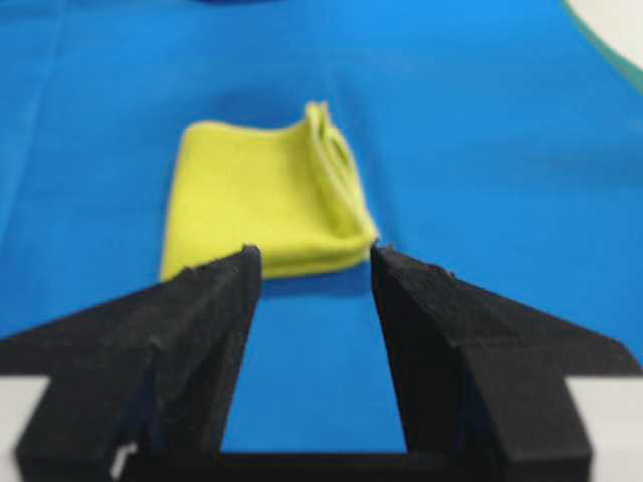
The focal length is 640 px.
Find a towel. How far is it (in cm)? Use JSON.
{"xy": [263, 199], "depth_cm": 43.9}
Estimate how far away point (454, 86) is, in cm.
52.3
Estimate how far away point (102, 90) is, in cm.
56.0
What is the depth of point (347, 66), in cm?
55.1
